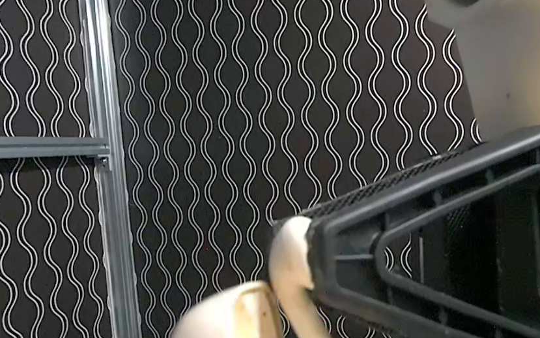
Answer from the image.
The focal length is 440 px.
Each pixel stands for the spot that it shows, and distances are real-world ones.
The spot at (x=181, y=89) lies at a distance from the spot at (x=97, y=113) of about 0.18 m.
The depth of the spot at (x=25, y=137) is 0.79 m.
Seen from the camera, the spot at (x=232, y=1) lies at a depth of 0.83 m.
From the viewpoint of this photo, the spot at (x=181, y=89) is 0.89 m away.
